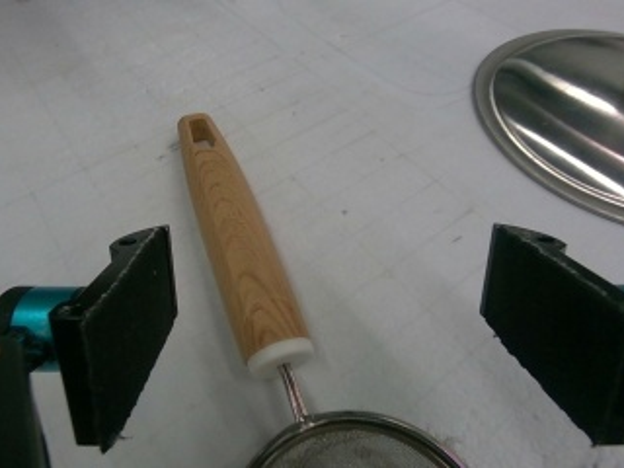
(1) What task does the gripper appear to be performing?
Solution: The open gripper appears to be positioned to pick up the strainer by its handle.
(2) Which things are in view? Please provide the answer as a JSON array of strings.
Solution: ["strainer with a wood-patterned handle", "round shiny metal object", "black gripper fingers", "white surface"]
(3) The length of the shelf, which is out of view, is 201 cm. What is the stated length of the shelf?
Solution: The stated length of the shelf is 201 cm.
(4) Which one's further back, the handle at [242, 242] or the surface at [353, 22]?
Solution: The surface at [353, 22]
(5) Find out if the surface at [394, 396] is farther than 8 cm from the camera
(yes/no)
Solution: Yes
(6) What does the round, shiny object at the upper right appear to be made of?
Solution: It appears to be made of polished metal.
